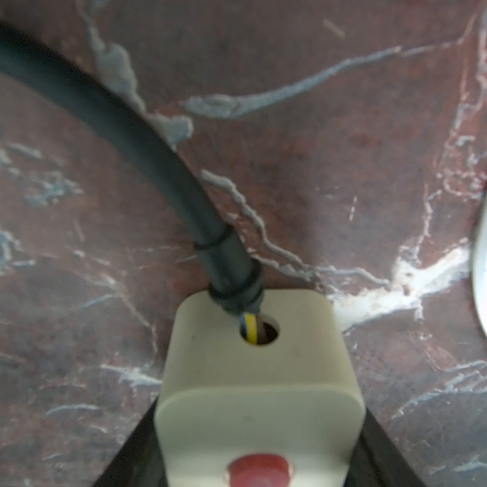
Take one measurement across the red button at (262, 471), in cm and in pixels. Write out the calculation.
Actual size ≈ 1.4 cm
Endpoints: (229, 471), (289, 471)
Size in pixels = 289 - 229 = 60 px
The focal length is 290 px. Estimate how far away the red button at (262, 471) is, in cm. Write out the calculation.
Distance from the camera = focal length × actual size / size in pixels = 290 × 1.4 / 60 = 6.8 cm
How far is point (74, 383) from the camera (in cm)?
9.4
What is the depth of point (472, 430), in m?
0.140
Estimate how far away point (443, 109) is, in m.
0.069
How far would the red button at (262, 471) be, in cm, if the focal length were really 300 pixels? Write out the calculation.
Distance from the camera = focal length × actual size / size in pixels = 300 × 1.4 / 60 = 7.0 cm
